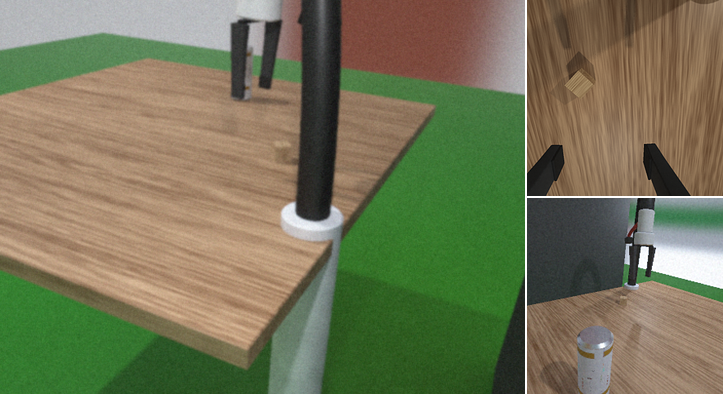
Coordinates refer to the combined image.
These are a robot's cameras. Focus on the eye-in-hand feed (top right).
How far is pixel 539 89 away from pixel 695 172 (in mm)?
356

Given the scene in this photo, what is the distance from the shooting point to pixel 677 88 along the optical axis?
0.271 metres

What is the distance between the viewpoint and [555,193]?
1.062 ft

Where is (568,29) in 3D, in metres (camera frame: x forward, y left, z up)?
(0.224, 0.087, 0.105)

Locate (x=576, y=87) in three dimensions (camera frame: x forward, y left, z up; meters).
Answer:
(0.222, 0.073, 0.016)

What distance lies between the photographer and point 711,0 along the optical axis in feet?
0.763

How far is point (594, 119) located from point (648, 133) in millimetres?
107

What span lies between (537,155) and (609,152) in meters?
0.144

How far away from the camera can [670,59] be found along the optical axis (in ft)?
0.834

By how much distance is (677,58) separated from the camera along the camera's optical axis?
0.255m

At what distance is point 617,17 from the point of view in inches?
8.90

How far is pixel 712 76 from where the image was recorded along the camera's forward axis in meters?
0.270

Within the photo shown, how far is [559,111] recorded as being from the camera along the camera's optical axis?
0.866 ft

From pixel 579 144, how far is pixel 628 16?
0.793 feet
